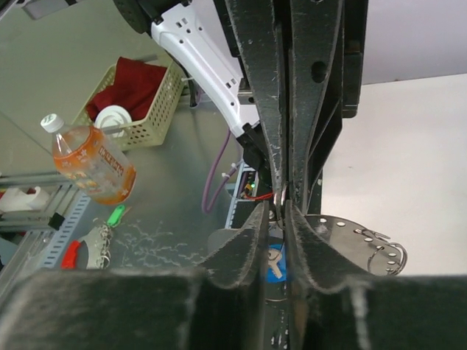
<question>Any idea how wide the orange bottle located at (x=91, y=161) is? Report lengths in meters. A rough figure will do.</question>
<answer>about 0.10 meters</answer>
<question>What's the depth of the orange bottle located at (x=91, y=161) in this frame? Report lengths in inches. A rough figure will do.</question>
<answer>about 22 inches</answer>
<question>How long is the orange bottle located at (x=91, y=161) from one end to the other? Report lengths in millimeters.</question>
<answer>about 197 millimeters</answer>
